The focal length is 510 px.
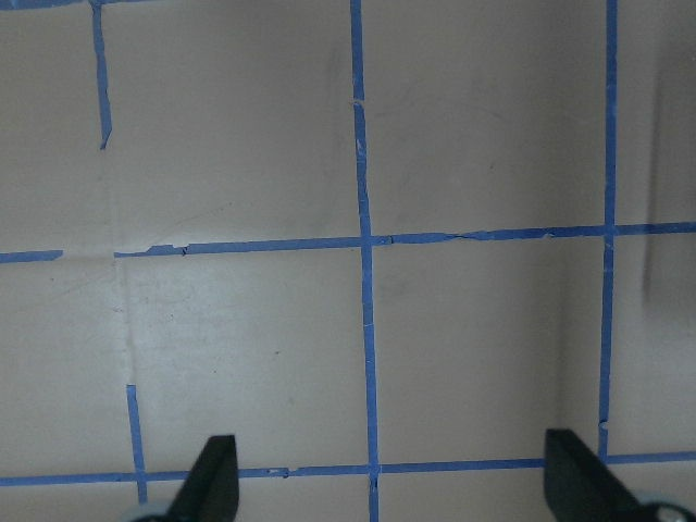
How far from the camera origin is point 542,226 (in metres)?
0.492

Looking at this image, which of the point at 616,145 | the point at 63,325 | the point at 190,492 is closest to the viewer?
the point at 190,492

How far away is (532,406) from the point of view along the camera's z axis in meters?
0.516

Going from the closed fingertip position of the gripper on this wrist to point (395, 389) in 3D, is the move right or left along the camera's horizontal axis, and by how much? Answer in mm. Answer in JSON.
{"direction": "right", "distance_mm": 34}

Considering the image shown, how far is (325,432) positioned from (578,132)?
387 millimetres

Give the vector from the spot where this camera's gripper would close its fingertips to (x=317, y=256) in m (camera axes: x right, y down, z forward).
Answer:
(-0.045, -0.063, 0.339)

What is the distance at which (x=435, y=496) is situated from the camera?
0.531 meters

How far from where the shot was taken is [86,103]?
482 millimetres

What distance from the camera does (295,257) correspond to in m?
0.499

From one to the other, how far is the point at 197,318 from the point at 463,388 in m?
0.279

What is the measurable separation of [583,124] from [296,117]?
0.272 m

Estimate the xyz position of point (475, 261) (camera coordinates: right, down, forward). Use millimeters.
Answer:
(123, 0, 497)

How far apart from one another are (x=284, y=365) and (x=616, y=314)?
1.101ft

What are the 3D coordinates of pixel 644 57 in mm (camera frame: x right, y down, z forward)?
(274, -190, 469)

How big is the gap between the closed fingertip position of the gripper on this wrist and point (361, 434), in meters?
0.383

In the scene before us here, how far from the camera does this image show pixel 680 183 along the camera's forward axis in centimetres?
48.4

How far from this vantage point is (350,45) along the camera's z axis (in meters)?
0.471

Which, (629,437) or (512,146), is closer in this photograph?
(512,146)

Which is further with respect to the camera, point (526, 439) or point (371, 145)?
point (526, 439)

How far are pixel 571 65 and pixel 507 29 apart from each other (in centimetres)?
6.9

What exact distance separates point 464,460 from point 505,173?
0.970 feet

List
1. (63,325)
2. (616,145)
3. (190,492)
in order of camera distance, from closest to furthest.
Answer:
1. (190,492)
2. (616,145)
3. (63,325)

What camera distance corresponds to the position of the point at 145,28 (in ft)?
1.547

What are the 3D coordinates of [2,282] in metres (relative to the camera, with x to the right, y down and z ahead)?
(-0.349, 0.021, 0.506)

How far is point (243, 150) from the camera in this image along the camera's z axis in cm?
48.6

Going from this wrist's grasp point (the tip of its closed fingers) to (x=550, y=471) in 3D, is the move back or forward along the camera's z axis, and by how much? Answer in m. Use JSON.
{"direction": "back", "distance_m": 0.020}
